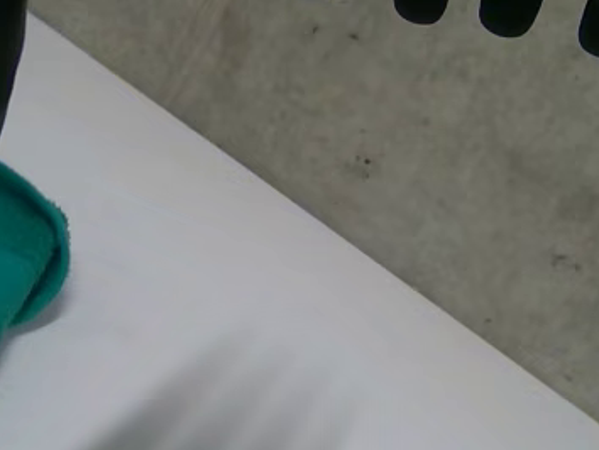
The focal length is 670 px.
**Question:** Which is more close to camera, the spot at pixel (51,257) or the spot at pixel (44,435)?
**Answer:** spot at pixel (44,435)

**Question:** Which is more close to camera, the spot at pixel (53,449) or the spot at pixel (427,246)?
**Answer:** spot at pixel (53,449)

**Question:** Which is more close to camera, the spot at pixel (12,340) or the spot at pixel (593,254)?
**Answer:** spot at pixel (12,340)

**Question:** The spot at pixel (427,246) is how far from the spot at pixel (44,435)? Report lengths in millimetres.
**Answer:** 455

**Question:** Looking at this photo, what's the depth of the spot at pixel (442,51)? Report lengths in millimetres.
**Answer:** 615

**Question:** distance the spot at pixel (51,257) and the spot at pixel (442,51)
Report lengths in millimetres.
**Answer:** 417

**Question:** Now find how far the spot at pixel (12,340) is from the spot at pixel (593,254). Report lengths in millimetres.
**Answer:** 506

